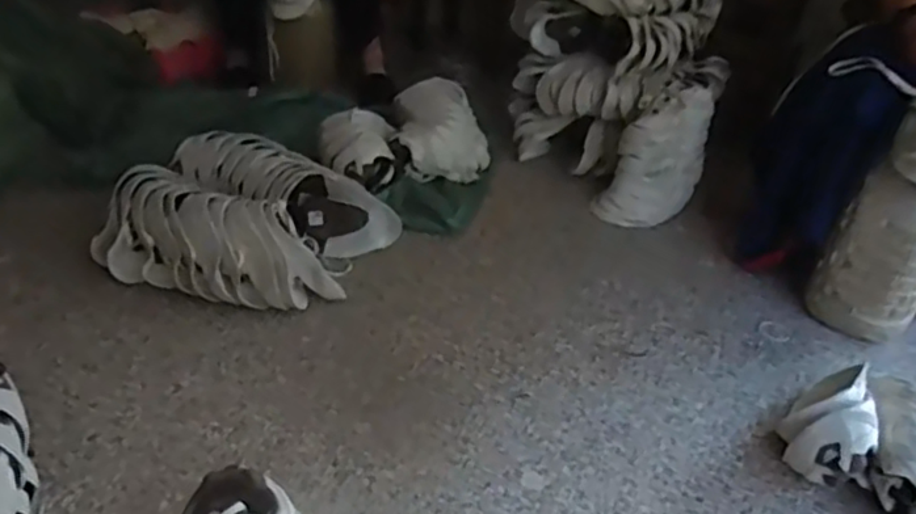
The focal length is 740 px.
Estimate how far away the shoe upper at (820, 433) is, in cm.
109.5
